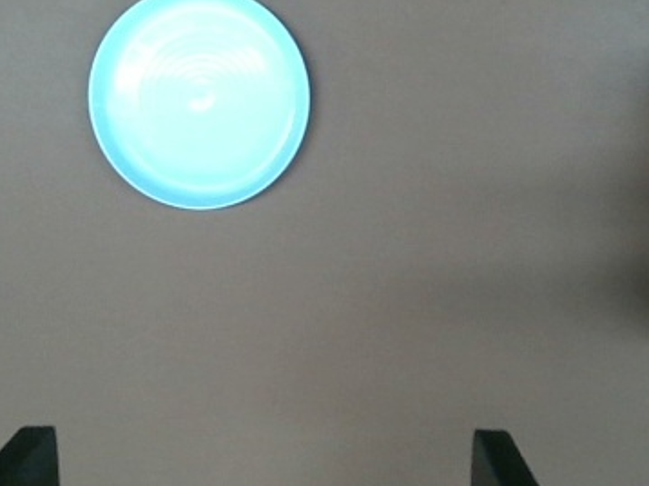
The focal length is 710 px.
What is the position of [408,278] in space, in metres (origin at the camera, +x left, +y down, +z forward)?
(-0.074, 0.030, 0.620)

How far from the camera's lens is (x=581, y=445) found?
0.645 metres

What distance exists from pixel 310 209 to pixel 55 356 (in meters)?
0.271

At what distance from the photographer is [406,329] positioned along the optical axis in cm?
62.9

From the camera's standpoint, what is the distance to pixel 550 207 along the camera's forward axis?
606 mm

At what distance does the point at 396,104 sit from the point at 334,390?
0.260 meters

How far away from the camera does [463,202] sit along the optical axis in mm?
606

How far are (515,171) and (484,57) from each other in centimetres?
10.0

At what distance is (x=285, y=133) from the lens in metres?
0.587

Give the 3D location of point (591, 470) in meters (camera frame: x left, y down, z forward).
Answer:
(-0.241, 0.205, 0.649)

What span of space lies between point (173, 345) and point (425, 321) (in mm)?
226

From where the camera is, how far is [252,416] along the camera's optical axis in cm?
64.7

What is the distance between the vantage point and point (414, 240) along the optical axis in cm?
61.4

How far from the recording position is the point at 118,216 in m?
0.616

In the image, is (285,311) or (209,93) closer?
(209,93)

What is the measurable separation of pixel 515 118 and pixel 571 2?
0.105m

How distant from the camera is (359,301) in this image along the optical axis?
2.050 ft

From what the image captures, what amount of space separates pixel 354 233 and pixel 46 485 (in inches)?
18.78

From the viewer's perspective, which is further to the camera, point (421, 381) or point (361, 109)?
point (421, 381)

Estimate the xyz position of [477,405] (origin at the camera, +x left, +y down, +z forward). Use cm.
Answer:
(-13.7, 14.4, 64.0)
